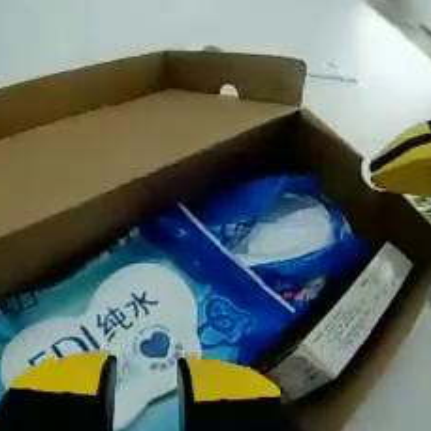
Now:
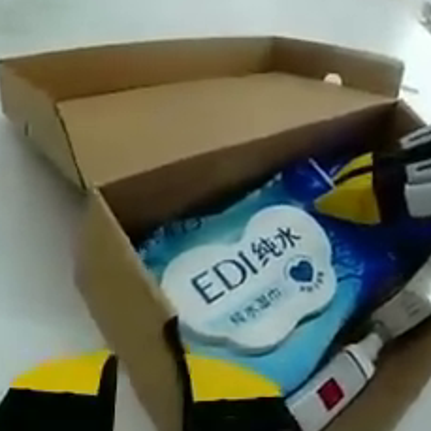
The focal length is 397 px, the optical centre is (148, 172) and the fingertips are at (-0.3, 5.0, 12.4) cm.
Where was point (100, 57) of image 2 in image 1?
out of view
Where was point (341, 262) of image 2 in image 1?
[214, 325]
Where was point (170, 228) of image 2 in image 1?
[5, 306]
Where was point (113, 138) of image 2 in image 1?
out of view
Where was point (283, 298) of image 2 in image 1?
[130, 378]
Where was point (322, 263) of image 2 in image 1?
[182, 332]
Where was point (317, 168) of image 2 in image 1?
[187, 213]
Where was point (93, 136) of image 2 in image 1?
out of view
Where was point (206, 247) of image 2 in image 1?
[46, 322]
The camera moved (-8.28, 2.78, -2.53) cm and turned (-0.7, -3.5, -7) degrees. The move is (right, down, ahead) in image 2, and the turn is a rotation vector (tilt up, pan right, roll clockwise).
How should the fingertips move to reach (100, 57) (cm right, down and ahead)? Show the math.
Match in image 1: out of view, so can't triangulate
Estimated depth: about 30.4 cm
Right of the camera: about -3.8 cm
Down from the camera: about -9.1 cm
From the fingertips = (right, down, depth) - fingertips = (-3.8, -9.1, 30.4) - (-0.3, 5.0, 12.4) = (-3.5, -14.1, 18.0) cm
Would the fingertips close on that exact spot? no
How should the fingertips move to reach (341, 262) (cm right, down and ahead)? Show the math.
Match in image 1: (214, 325)
Lens distortion: too large to triangulate
Estimated depth: about 21.8 cm
Right of the camera: about 11.8 cm
Down from the camera: about 5.5 cm
From the fingertips = (right, down, depth) - fingertips = (11.8, 5.5, 21.8) - (-0.3, 5.0, 12.4) = (12.1, 0.5, 9.4) cm
Would the fingertips close on that exact spot? no
